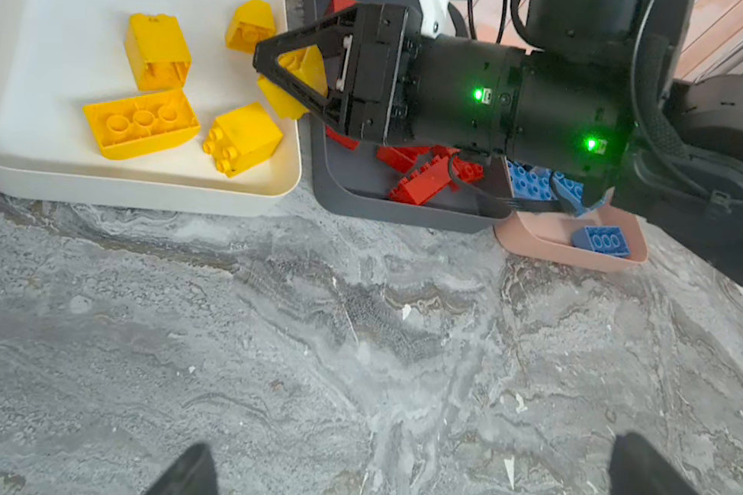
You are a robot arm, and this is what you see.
(1) In the camera image, if the gripper moves a little to the left, is it moving toward or away from the yellow cube lego at [242, 138]?
Solution: Toward
(2) If the wrist turned the camera away from the small yellow studded plastic brick at [253, 24], would it be turning right or left?
Solution: Right
